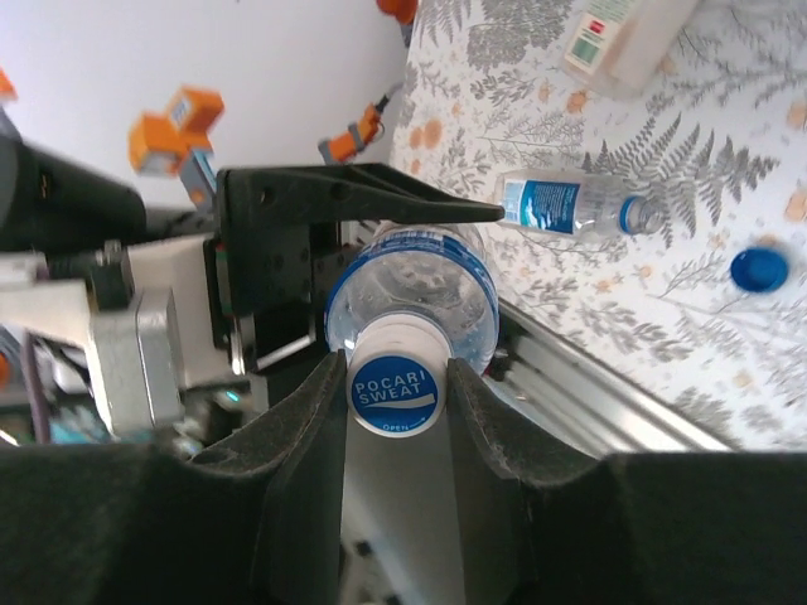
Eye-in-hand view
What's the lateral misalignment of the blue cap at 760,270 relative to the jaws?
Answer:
Right: 9.4 in
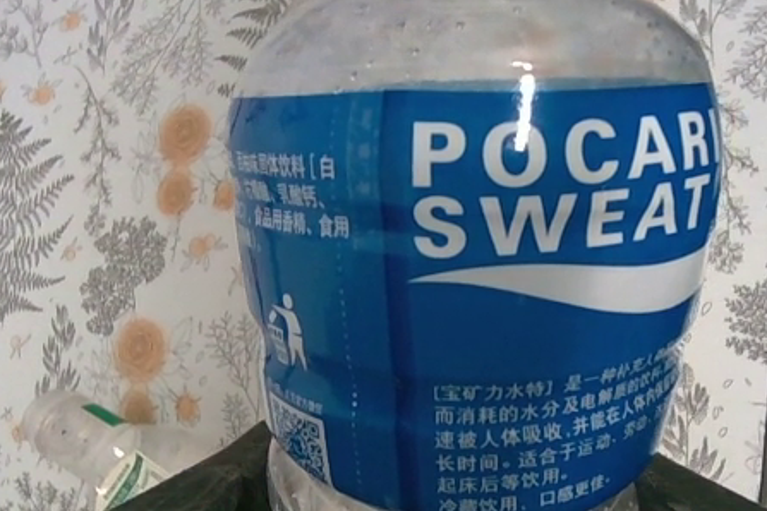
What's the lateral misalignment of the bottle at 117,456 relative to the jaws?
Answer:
Left: 7.4 in
